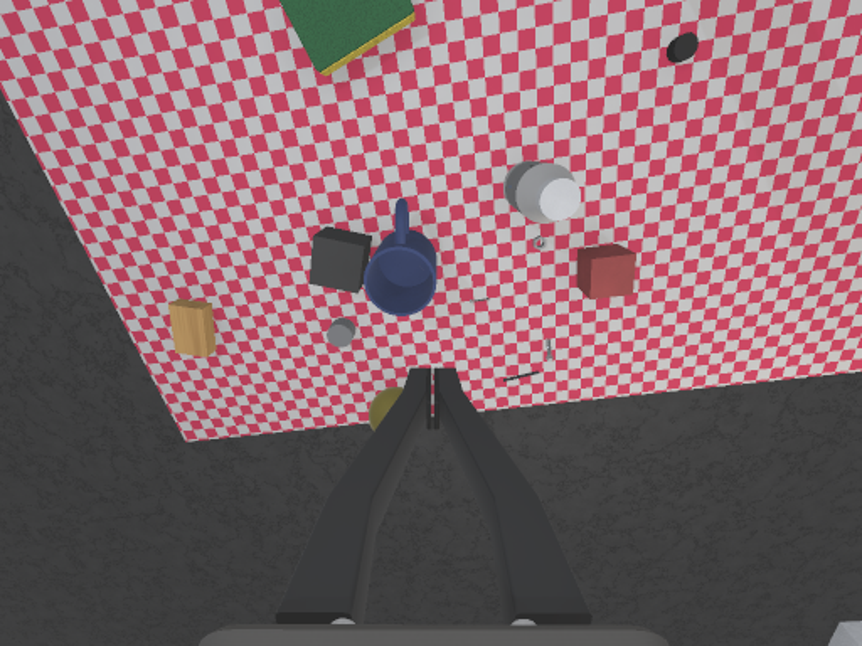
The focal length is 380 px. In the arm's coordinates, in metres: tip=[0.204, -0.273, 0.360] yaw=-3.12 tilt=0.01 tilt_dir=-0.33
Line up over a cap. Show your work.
Cap: pixel (340, 332)
Where the gripper would land: (435, 246)
Gap right in the picture ≈ -0.110 m
Gap up in the picture ≈ -0.096 m
Picture right, in the arm's axes = (cos(yaw), sin(yaw)) = (cos(-3.12), sin(-3.12)) = (-1.000, -0.022)
Picture up, in the arm's axes = (-sin(yaw), cos(yaw)) = (0.022, -1.000)
Move = gap right × picture right + gap up × picture up = -0.110 × (-1.000, -0.022) + (-0.096) × (0.022, -1.000) = (0.108, 0.098) m
New position = tip + move = (0.204, -0.273) + (0.108, 0.098) = (0.312, -0.175) m
Length of the move = √(0.108² + 0.098²) = 0.146 m
Already lined up (within 0.02 m)? 0.146 ≥ 0.02, so no
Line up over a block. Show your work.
Block: pixel (339, 259)
Where the gripper would land: (435, 246)
Gap right in the picture ≈ -0.095 m
Gap up in the picture ≈ -0.002 m
Picture right, in the arm's axes = (cos(yaw), sin(yaw)) = (cos(-3.12), sin(-3.12)) = (-1.000, -0.022)
Picture up, in the arm's axes = (-sin(yaw), cos(yaw)) = (0.022, -1.000)
Move = gap right × picture right + gap up × picture up = -0.095 × (-1.000, -0.022) + (-0.002) × (0.022, -1.000) = (0.095, 0.004) m
New position = tip + move = (0.204, -0.273) + (0.095, 0.004) = (0.299, -0.269) m
Length of the move = √(0.095² + 0.004²) = 0.095 m
Already lined up (within 0.02 m)? 0.095 ≥ 0.02, so no
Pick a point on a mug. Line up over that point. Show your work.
Mug: pixel (401, 270)
Where the gripper would land: (435, 246)
Gap right in the picture ≈ -0.039 m
Gap up in the picture ≈ -0.026 m
Picture right, in the arm's axes = (cos(yaw), sin(yaw)) = (cos(-3.12), sin(-3.12)) = (-1.000, -0.022)
Picture up, in the arm's axes = (-sin(yaw), cos(yaw)) = (0.022, -1.000)
Move = gap right × picture right + gap up × picture up = -0.039 × (-1.000, -0.022) + (-0.026) × (0.022, -1.000) = (0.038, 0.027) m
New position = tip + move = (0.204, -0.273) + (0.038, 0.027) = (0.242, -0.246) m
Length of the move = √(0.038² + 0.027²) = 0.047 m
Already lined up (within 0.02 m)? 0.047 ≥ 0.02, so no
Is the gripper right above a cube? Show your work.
Cube: pixel (605, 271)
Where the gripper would land: (435, 246)
Gap right in the picture ≈ 0.169 m
Gap up in the picture ≈ -0.016 m
Picture right, in the arm's axes = (cos(yaw), sin(yaw)) = (cos(-3.12), sin(-3.12)) = (-1.000, -0.022)
Picture up, in the arm's axes = (-sin(yaw), cos(yaw)) = (0.022, -1.000)
Move = gap right × picture right + gap up × picture up = 0.169 × (-1.000, -0.022) + (-0.016) × (0.022, -1.000) = (-0.169, 0.012) m
New position = tip + move = (0.204, -0.273) + (-0.169, 0.012) = (0.035, -0.261) m
Length of the move = √((-0.169)² + 0.012²) = 0.169 m
Lined up (within 0.02 m)? 0.169 ≥ 0.02, so no
